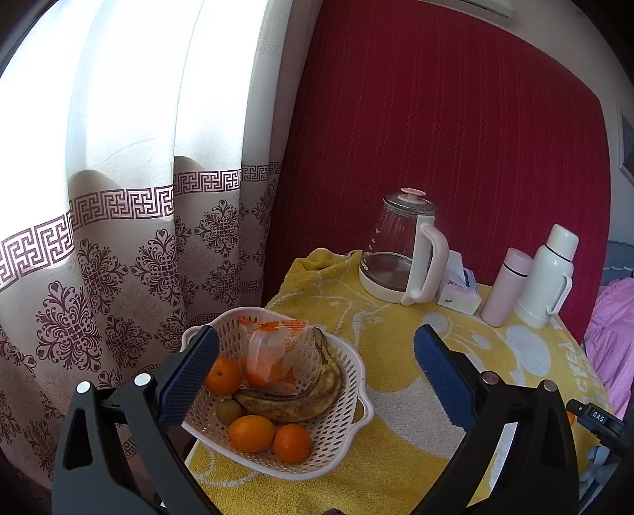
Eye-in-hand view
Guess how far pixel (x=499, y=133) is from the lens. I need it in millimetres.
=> 679 millimetres
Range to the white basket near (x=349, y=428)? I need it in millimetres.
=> 166 millimetres
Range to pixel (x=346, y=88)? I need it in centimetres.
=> 79.6 centimetres
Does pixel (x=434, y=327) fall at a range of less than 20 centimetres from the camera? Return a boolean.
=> false
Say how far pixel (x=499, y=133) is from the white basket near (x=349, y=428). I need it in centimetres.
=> 110.2 centimetres
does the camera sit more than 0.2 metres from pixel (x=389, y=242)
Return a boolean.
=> true
